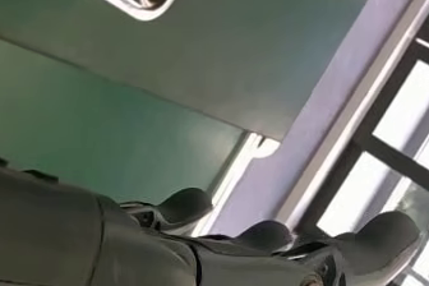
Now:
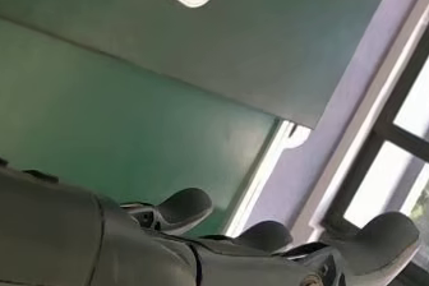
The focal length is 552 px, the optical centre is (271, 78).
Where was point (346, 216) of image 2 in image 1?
[320, 225]
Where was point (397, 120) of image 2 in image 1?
[377, 131]
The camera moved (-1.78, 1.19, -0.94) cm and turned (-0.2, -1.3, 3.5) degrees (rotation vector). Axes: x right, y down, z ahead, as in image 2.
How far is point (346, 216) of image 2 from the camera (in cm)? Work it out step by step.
Same point in image 1: (320, 225)
Lens distortion: small
With the camera's turn undone = (320, 225) rotated by (0.2, 1.3, -3.5) degrees = (341, 220)
Parallax in x = 341 − 346 = -5 px, too small to triangulate
Depth ≈ 255.0 cm
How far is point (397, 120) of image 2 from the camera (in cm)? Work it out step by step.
Same point in image 1: (377, 131)
Lens distortion: small
With the camera's turn undone = (377, 131) rotated by (0.2, 1.3, -3.5) degrees = (393, 122)
Parallax in x = 393 − 397 = -4 px, too small to triangulate
Depth ≈ 259.3 cm
